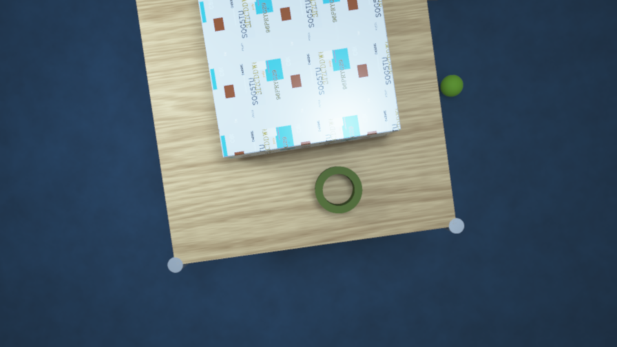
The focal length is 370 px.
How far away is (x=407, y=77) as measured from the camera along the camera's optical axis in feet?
1.267

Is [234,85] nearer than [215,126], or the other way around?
[234,85]

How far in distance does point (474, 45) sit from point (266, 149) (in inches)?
24.47

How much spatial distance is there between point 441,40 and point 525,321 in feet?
1.993

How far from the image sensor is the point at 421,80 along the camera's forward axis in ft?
1.267

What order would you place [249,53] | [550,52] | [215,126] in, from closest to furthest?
[249,53] < [215,126] < [550,52]

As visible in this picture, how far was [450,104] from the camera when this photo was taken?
763mm

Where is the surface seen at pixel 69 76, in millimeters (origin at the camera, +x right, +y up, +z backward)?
(-491, 200, -762)

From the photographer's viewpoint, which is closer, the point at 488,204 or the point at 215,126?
the point at 215,126

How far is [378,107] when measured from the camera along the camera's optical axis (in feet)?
1.079

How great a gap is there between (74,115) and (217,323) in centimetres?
52.4

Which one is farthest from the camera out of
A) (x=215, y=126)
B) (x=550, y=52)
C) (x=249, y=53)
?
(x=550, y=52)

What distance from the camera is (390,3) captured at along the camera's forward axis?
38.5 cm

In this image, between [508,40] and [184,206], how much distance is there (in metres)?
0.724

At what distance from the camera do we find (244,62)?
328 millimetres

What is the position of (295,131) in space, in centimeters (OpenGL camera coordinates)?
(-1.2, 3.8, -33.0)

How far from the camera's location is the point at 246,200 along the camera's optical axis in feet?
1.277

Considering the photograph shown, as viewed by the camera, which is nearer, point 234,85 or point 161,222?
point 234,85

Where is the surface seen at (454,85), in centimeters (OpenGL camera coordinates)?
(28.4, 17.2, -72.0)

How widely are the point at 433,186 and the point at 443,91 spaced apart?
0.414m

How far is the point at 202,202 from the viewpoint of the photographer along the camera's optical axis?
389 millimetres

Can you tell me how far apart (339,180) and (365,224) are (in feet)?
0.177

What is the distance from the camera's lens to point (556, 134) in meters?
0.764
